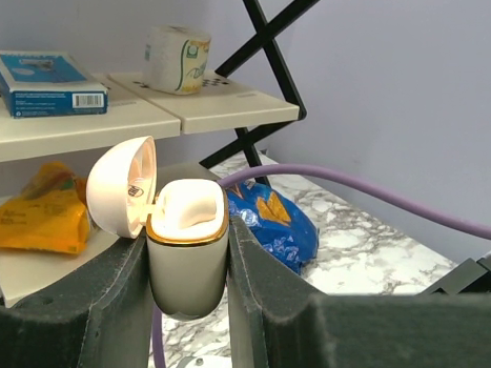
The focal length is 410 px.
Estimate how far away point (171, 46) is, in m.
0.63
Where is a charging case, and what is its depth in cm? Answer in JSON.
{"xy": [184, 220], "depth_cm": 10.8}
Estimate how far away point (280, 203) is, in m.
0.72
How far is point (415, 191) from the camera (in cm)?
83.5
